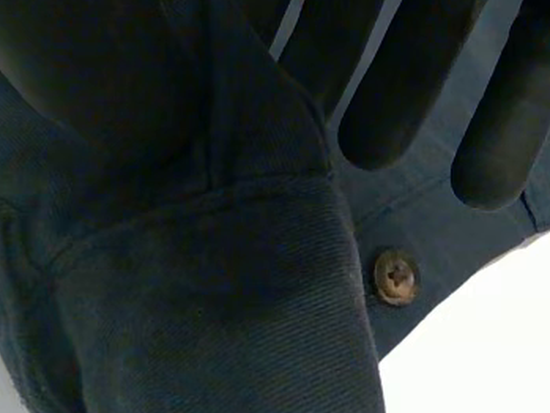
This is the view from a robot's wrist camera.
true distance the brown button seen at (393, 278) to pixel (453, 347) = 0.034 m
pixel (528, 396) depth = 0.230 m
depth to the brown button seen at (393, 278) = 0.223 m
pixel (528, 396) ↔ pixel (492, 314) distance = 0.032 m
